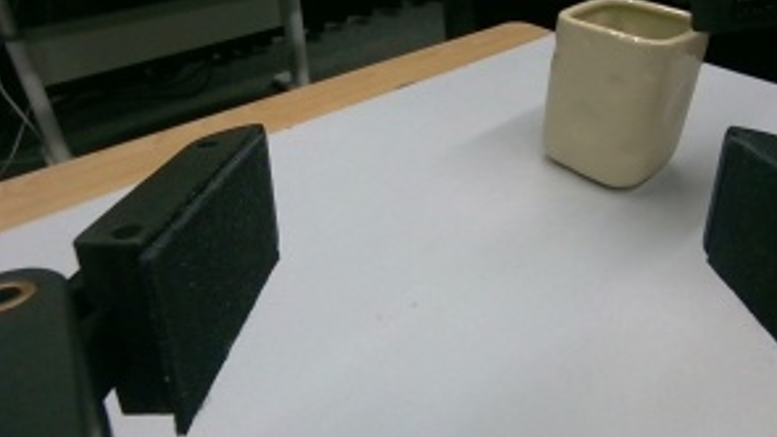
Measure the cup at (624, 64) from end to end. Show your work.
True size ≈ 13.0 cm
Edges: (595, 179), (640, 1)
Apparent size = √((640 − 595)² + (179 − 1)²) = 184 px
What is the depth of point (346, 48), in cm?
231.0
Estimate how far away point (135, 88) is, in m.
2.00
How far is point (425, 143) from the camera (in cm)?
44.6
